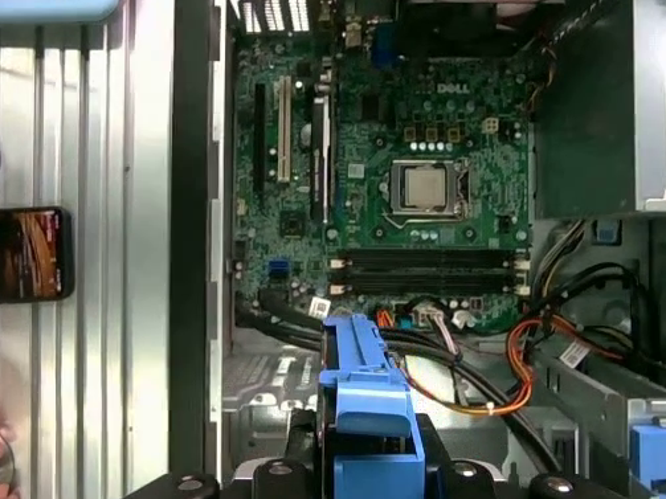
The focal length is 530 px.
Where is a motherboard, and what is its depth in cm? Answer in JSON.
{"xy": [381, 163], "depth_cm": 43.3}
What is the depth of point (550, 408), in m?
0.386
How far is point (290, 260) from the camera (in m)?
0.430
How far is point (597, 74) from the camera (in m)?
0.337
